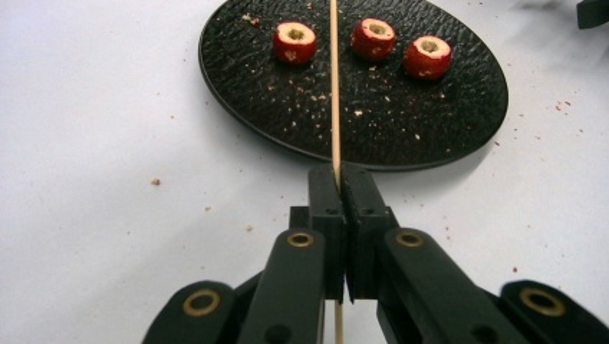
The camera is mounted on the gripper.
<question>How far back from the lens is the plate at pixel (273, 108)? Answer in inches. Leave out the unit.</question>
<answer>7.2</answer>
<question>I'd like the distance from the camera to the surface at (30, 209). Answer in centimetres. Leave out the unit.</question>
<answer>14.9</answer>
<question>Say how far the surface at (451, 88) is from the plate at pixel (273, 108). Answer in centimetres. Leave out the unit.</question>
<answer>12.7</answer>
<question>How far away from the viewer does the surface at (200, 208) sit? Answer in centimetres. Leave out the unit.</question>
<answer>15.8</answer>
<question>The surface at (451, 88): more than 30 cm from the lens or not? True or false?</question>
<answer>false</answer>
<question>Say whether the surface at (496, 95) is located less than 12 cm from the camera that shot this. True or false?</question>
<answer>false</answer>
